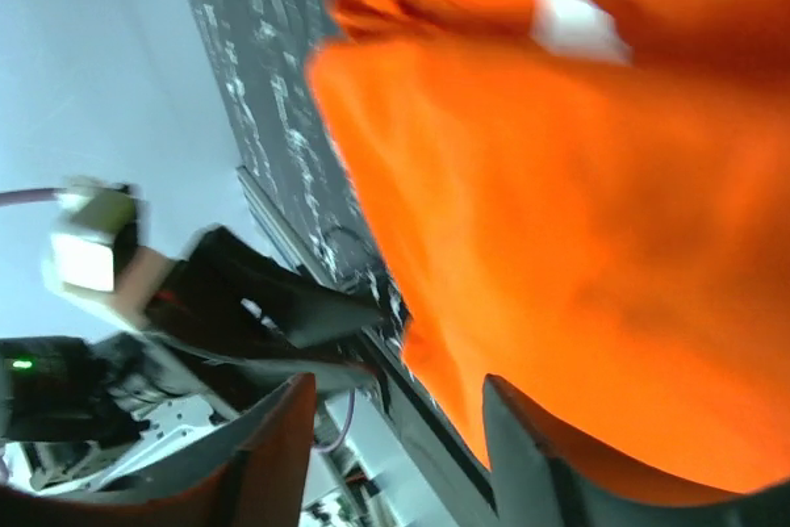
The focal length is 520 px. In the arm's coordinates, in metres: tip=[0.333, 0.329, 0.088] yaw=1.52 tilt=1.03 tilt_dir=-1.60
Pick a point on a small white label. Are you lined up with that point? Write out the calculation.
Small white label: pixel (576, 22)
Spot straight below the gripper: (534, 309)
Offset right in the picture: about -0.031 m, ignoring height (the point only appears right of the landing spot because of the viewpoint)
Offset up in the picture: about 0.073 m
Picture right, in the arm's axes = (cos(yaw), sin(yaw)) = (cos(1.52), sin(1.52)) = (0.051, 0.999)
Picture up, in the arm's axes = (-sin(yaw), cos(yaw)) = (-0.999, 0.051)
Move = offset right * picture right + offset up * picture up = -0.031 * (0.051, 0.999) + 0.073 * (-0.999, 0.051) = (-0.075, -0.027) m
Target = tip + move = (0.333, 0.329) + (-0.075, -0.027) = (0.258, 0.302) m
Length of the move = sqrt((-0.075)^2 + (-0.027)^2) = 0.080 m
Lined up (within 0.02 m)? 0.080 >= 0.02, so no
